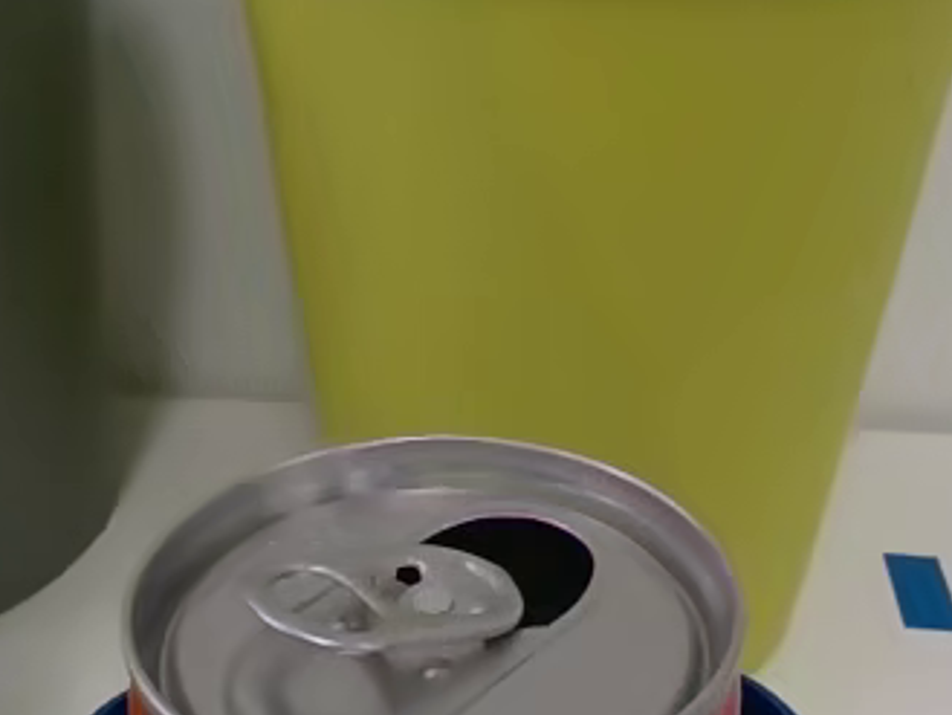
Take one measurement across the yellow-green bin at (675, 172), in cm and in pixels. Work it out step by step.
Physical size: about 16.8 cm
Edge pixels: (262, 82), (893, 276)
Apparent size = sqrt((893 - 262)^2 + (276 - 82)^2) = 660 px
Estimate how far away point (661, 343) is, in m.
0.27
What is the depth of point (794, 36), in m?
0.22
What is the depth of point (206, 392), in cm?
49.7
